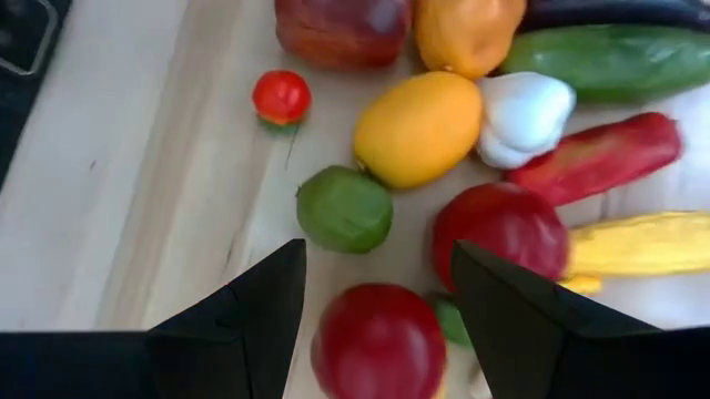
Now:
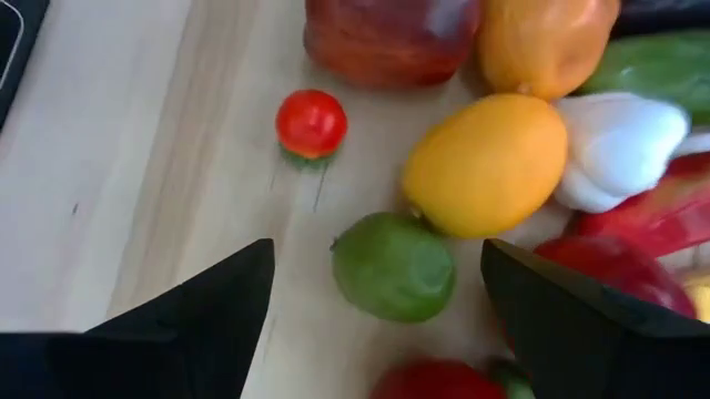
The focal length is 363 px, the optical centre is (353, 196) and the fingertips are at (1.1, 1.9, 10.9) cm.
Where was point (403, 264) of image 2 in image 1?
[349, 203]
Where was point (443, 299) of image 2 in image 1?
[382, 231]
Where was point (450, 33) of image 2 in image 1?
[387, 25]
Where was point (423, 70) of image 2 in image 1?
[367, 54]
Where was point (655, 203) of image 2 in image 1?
[558, 162]
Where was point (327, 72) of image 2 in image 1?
[294, 56]
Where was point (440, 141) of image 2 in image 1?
[378, 108]
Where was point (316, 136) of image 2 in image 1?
[284, 106]
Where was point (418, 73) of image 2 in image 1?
[364, 57]
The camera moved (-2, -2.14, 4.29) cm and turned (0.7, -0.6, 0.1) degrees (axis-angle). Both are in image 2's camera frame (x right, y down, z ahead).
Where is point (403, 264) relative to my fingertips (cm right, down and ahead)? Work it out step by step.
In image 1: (349, 203)
Lens distortion: small
Without the rotation = (349, 203) rotated by (-0.7, 0.6, -0.1) degrees = (353, 207)
Parallax in y = 207 - 264 = -57 px
Pixels from centre = 207 - 196 = 11 px
Depth = (focal length * move down - pixels from centre * move ahead) / parallax = (363 * (-2.14) - 11 * 4.29) / (-57) = (-776.82 - 47.19) / (-57) = -824.01 / (-57) = 14.5 cm
Right of the camera = (x - centre x) * depth / focal length = (403 - 353) * 14.5 / 363 = 2.0 cm
Down from the camera = (y - centre y) * depth / focal length = (264 - 196) * 14.5 / 363 = 2.7 cm
Offset = (right, down, depth) - fingertips = (2.0, 2.7, 14.5) - (1.1, 1.9, 10.9) = (0.9, 0.8, 3.6) cm
If I closed now, would that point be between the fingertips? no
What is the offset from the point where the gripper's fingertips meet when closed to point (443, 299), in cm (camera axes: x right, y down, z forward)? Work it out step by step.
In image 1: (382, 231)
Lens distortion: small
Without the rotation = (382, 231) rotated by (-0.7, 0.6, -0.1) degrees = (386, 235)
Parallax in y = 235 - 299 = -64 px
Pixels from centre = 235 - 196 = 39 px
Depth = (focal length * move down - pixels from centre * move ahead) / parallax = (363 * (-2.14) - 39 * 4.29) / (-64) = (-776.82 - 167.31) / (-64) = -944.13 / (-64) = 14.8 cm
Right of the camera = (x - centre x) * depth / focal length = (443 - 353) * 14.8 / 363 = 3.7 cm
Down from the camera = (y - centre y) * depth / focal length = (299 - 196) * 14.8 / 363 = 4.2 cm
Offset = (right, down, depth) - fingertips = (3.7, 4.2, 14.8) - (1.1, 1.9, 10.9) = (2.6, 2.3, 3.9) cm
If I closed now, would that point be between the fingertips? no
